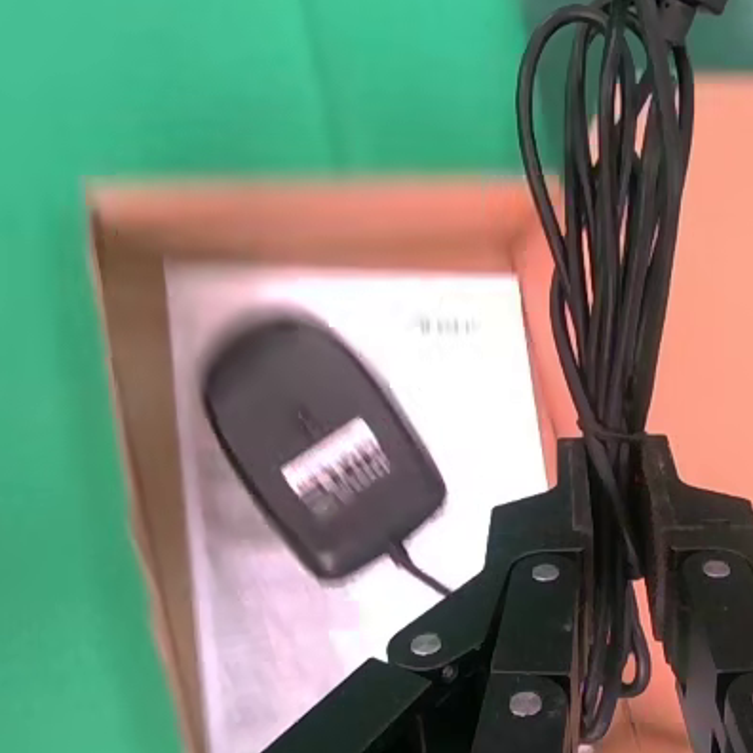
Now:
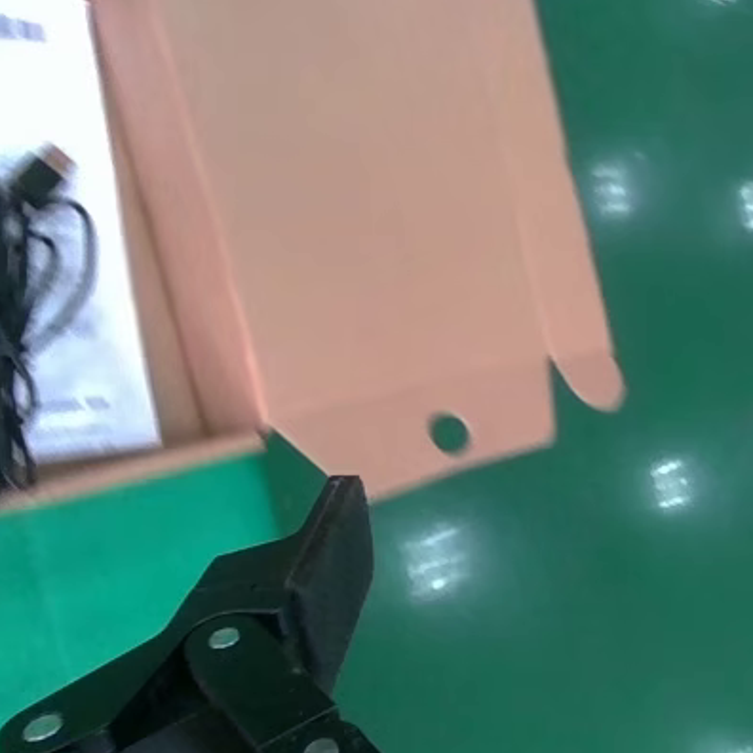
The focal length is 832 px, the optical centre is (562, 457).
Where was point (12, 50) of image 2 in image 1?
[457, 343]
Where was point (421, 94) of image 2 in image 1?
out of view
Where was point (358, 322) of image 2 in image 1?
out of view
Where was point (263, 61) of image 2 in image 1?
[697, 327]
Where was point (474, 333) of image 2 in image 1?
out of view
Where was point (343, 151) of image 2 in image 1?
out of view
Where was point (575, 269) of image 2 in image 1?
out of view
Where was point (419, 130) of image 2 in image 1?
out of view
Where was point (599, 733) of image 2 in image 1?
out of view
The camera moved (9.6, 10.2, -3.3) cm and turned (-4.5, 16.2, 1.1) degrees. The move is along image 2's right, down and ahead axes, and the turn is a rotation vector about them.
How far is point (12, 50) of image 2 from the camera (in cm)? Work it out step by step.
Same point in image 1: (457, 343)
Lens distortion: too large to triangulate
Depth by eye ≈ 35.7 cm
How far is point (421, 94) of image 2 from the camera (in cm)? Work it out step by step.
Same point in image 1: out of view, so can't triangulate
Depth by eye ≈ 44.9 cm
